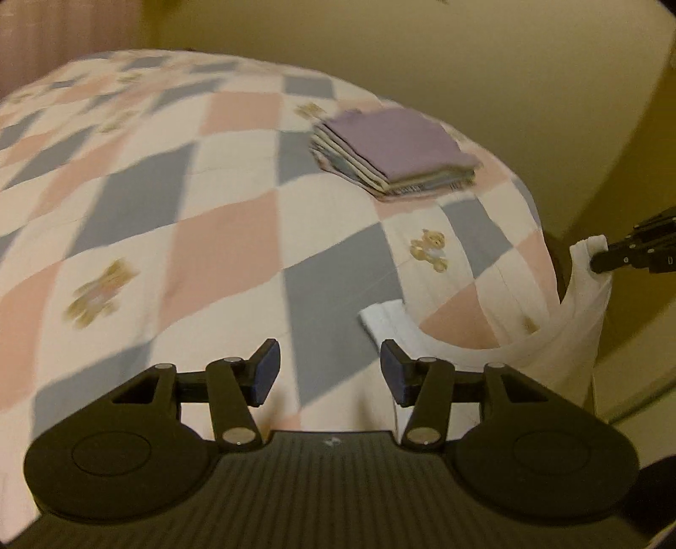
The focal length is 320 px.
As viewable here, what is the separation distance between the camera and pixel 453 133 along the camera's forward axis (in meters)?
0.641

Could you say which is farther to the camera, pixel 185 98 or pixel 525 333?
pixel 185 98

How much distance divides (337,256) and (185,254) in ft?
0.493

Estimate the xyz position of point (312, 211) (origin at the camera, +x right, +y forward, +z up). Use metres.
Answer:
(-0.024, 0.350, 0.066)

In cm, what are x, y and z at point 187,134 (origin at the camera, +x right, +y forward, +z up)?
(-20.7, 38.2, 19.1)

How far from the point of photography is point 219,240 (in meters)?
0.301

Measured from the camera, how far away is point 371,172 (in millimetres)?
380

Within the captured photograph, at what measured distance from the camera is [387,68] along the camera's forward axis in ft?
3.909

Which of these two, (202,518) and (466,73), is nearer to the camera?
(202,518)

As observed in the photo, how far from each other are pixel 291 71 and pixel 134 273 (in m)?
0.634

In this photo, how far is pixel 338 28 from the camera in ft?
3.600

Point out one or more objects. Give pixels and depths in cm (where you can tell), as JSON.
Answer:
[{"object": "bed", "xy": [211, 237], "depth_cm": 30.1}, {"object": "white shirt", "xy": [587, 304]}]

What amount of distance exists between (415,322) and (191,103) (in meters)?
0.459

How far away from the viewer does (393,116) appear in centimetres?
47.2

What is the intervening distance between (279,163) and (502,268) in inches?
12.91

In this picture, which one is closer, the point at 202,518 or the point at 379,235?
the point at 202,518

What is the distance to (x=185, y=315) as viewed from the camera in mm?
239

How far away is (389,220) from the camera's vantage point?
1.214 ft
